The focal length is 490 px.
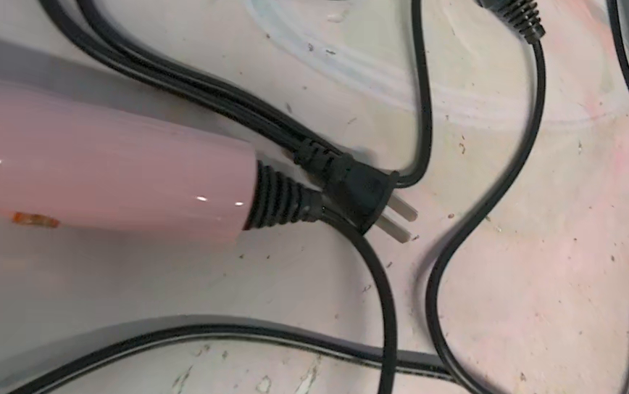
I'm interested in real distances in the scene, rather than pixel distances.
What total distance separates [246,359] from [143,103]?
88 mm

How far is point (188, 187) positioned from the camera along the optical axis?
151mm

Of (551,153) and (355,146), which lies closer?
(355,146)

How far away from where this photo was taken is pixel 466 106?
9.12 inches

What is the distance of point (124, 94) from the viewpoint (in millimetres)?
179

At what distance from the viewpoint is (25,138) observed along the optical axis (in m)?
0.137

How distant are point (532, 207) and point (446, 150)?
0.057 metres

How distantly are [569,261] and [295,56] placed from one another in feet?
0.553

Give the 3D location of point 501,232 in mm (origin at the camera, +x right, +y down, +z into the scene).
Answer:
(90, 17, 225)

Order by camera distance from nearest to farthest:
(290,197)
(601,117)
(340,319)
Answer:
(290,197), (340,319), (601,117)

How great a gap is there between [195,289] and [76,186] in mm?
52

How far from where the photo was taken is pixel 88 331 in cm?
16.6

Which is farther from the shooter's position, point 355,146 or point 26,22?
point 355,146

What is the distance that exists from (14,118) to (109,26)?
5.4cm

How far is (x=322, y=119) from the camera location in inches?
8.02

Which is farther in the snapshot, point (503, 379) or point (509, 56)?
point (509, 56)

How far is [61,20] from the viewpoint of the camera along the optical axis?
174mm

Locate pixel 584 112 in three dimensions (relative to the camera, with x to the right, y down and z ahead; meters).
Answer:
(0.162, -0.046, 0.264)

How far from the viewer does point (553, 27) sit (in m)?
0.268

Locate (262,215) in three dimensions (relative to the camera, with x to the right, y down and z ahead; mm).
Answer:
(-15, 5, 166)

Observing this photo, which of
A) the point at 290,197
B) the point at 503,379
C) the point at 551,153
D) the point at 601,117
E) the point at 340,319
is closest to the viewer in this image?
the point at 290,197

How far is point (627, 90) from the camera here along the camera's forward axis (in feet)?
0.936

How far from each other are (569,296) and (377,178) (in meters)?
0.126
